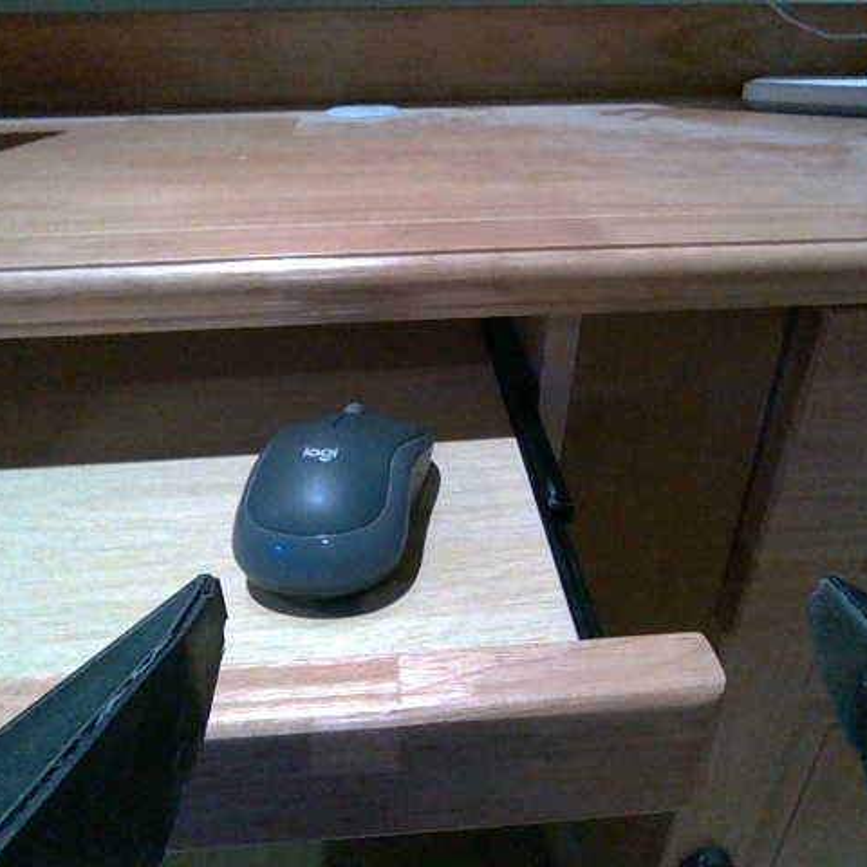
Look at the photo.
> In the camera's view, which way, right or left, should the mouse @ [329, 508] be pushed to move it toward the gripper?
right
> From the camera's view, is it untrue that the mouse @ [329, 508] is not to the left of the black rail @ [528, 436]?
yes
